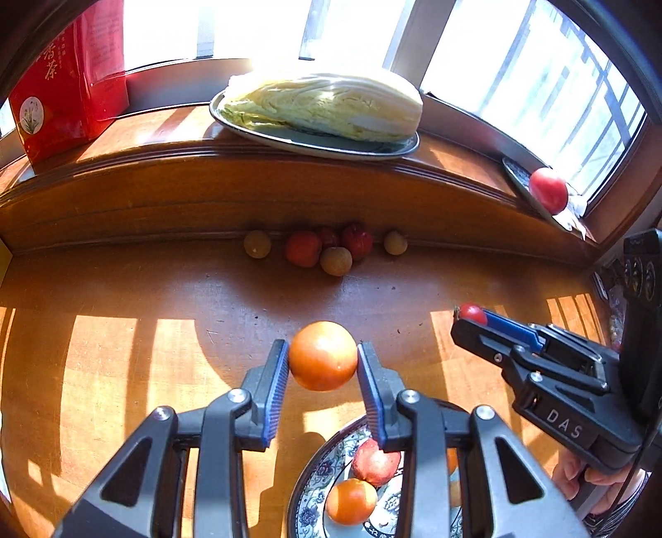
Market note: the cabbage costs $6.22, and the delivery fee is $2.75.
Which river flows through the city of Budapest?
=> The Danube flows through Budapest.
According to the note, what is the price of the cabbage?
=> $6.22
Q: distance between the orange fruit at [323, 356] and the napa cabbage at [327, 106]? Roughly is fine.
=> They're about 0.15 meters apart.
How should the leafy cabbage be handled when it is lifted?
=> Gently, supporting it from underneath
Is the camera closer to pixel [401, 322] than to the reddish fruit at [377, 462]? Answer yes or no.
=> No
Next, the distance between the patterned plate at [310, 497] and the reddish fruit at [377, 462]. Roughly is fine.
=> Looks like 0.05 meters.
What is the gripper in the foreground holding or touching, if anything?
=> A round orange fruit
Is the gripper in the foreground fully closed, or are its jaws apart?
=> Its jaws are partly open, with a gap between them.
